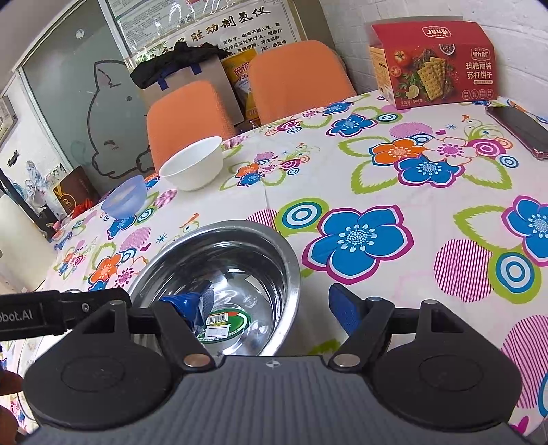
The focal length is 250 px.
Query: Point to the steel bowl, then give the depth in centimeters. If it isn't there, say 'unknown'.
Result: 240,253, 20.0 cm
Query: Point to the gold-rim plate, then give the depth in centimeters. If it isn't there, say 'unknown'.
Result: unknown
